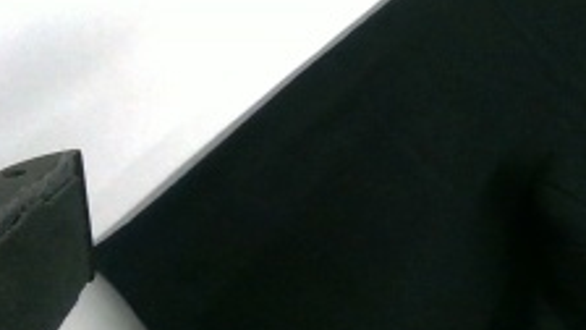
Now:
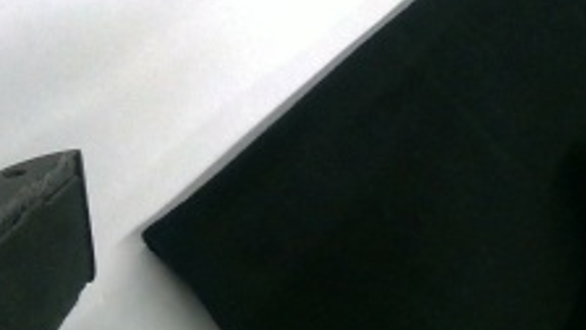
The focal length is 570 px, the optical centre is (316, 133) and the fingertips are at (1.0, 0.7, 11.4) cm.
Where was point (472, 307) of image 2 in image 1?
[395, 318]
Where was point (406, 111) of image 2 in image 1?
[340, 136]
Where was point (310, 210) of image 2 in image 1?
[244, 231]
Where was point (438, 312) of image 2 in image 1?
[362, 323]
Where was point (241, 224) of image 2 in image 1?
[178, 244]
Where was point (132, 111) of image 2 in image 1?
[80, 141]
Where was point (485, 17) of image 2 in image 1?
[420, 45]
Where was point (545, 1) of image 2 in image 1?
[480, 29]
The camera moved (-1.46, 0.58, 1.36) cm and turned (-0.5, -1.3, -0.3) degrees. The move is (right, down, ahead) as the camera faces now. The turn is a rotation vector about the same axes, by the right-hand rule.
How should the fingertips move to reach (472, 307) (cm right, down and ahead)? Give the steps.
Match in image 1: (395, 318)
Lens distortion: small
With the camera's turn undone = (395, 318) rotated by (0.5, 1.3, 0.3) degrees = (407, 314)
Shift in x = 407 - 472 = -65 px
Pixels from centre = 407 - 316 = 91 px
Depth = (focal length * move right - pixels from centre * move ahead) / shift = (570 * (-1.46) - 91 * 1.36) / (-65) = (-832.2 - 123.76) / (-65) = -955.96 / (-65) = 14.7 cm
Right of the camera = (x - centre x) * depth / focal length = (472 - 316) * 14.7 / 570 = 4.0 cm
Down from the camera = (y - centre y) * depth / focal length = (307 - 133) * 14.7 / 570 = 4.5 cm
From the fingertips = (right, down, depth) - fingertips = (4.0, 4.5, 14.7) - (1.0, 0.7, 11.4) = (3.0, 3.8, 3.3) cm
Would the fingertips close on that exact spot? no
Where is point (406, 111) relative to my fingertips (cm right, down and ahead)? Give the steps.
Match in image 1: (340, 136)
Lens distortion: small
With the camera's turn undone = (340, 136) rotated by (0.5, 1.3, 0.3) degrees = (353, 131)
Shift in x = 353 - 406 = -53 px
Pixels from centre = 353 - 316 = 37 px
Depth = (focal length * move right - pixels from centre * move ahead) / shift = (570 * (-1.46) - 37 * 1.36) / (-53) = (-832.2 - 50.32) / (-53) = -882.52 / (-53) = 16.7 cm
Right of the camera = (x - centre x) * depth / focal length = (406 - 316) * 16.7 / 570 = 2.6 cm
Down from the camera = (y - centre y) * depth / focal length = (111 - 133) * 16.7 / 570 = -0.6 cm
From the fingertips = (right, down, depth) - fingertips = (2.6, -0.6, 16.7) - (1.0, 0.7, 11.4) = (1.6, -1.3, 5.3) cm
Would the fingertips close on that exact spot? no
